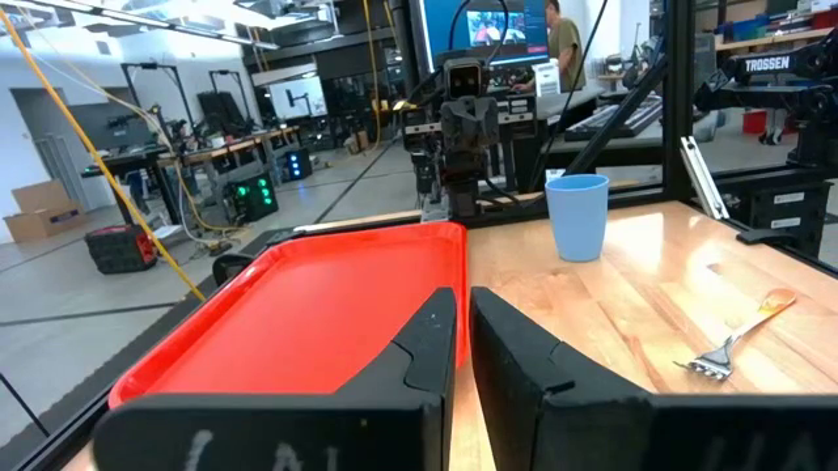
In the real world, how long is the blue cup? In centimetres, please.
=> 11.4
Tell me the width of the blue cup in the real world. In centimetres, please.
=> 6.8
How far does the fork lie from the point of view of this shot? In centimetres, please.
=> 32.8
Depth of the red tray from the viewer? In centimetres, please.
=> 49.9
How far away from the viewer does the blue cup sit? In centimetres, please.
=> 51.0
